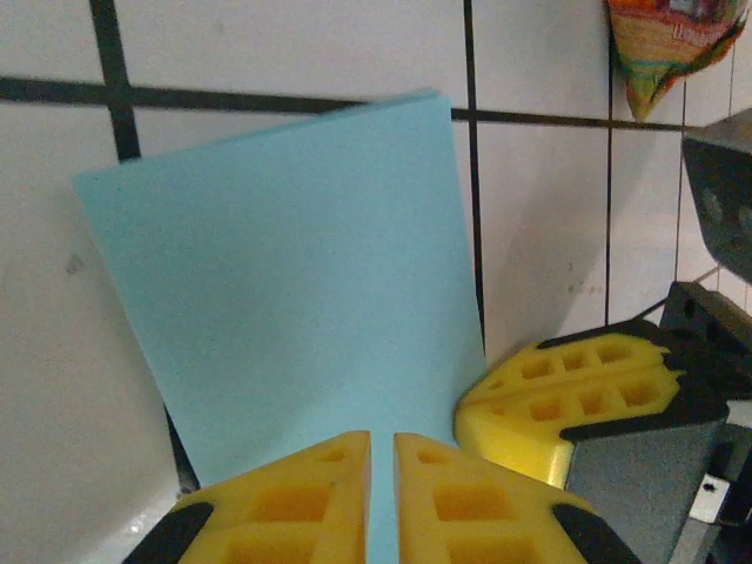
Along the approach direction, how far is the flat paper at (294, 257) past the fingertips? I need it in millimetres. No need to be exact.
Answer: 30 millimeters
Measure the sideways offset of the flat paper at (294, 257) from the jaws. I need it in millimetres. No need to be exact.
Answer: left by 20 millimeters
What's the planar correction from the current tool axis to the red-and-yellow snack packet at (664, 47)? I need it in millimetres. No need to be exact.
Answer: right by 115 millimeters, then up by 75 millimeters
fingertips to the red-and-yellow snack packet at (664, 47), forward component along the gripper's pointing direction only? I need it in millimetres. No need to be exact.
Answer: 142 millimeters
